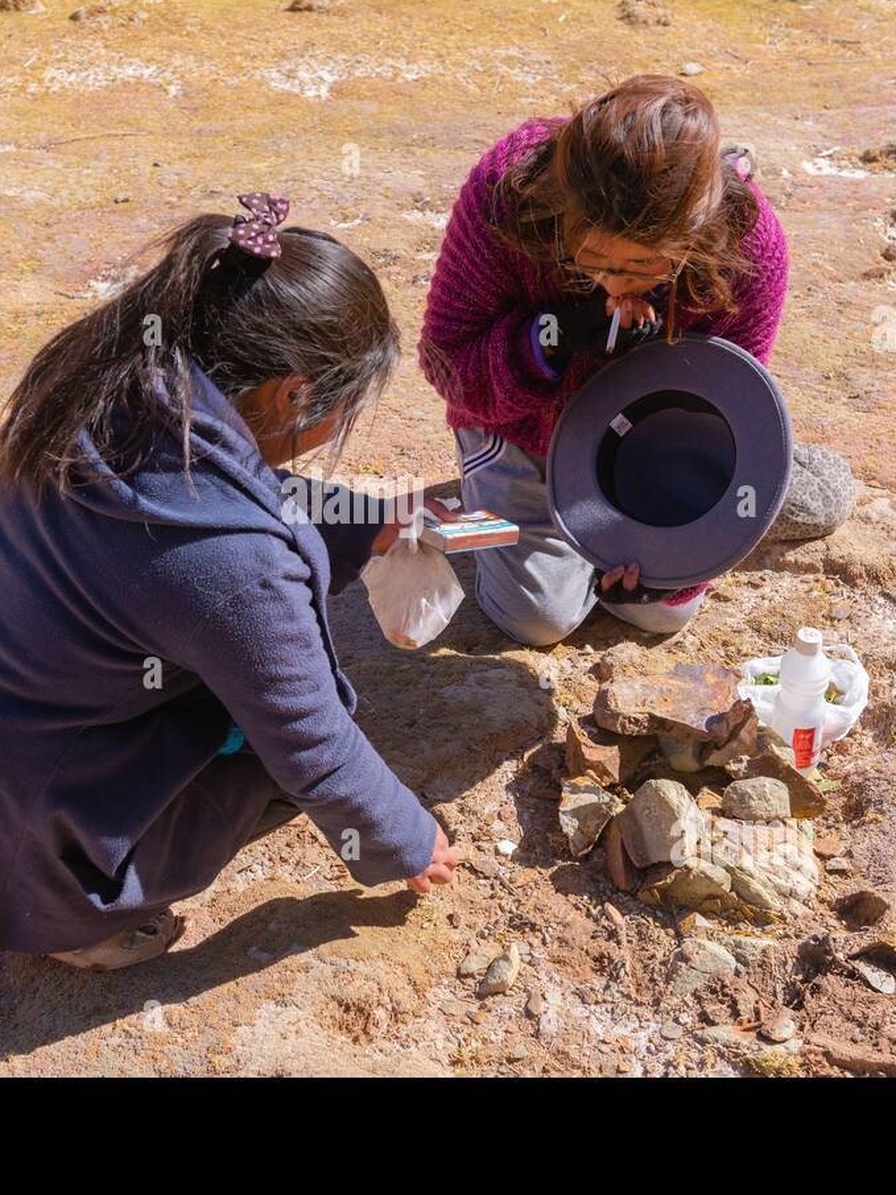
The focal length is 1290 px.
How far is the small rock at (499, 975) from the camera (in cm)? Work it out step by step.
Endpoints: (516, 946), (482, 998)
Real span ≈ 10.5 cm
Span in the image = √((516 − 482)² + (998 − 946)²) = 62 px
Depth = focal length × real span / span in the image = 1290 × 10.5 / 62 = 218.5 cm
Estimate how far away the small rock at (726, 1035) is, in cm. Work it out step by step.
Endpoints: (696, 1034), (755, 1034)
Real span ≈ 9.6 cm
Span in the image = 755 − 696 = 59 px
Depth = focal length × real span / span in the image = 1290 × 9.6 / 59 = 209.9 cm
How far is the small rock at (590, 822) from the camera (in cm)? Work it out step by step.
Endpoints: (613, 793), (570, 854)
Real span ≈ 14.2 cm
Span in the image = √((613 − 570)² + (854 − 793)²) = 75 px
Depth = focal length × real span / span in the image = 1290 × 14.2 / 75 = 244.2 cm
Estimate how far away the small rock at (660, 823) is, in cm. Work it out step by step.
Endpoints: (660, 778), (660, 865)
Real span ≈ 15.7 cm
Span in the image = 865 − 778 = 87 px
Depth = focal length × real span / span in the image = 1290 × 15.7 / 87 = 232.8 cm
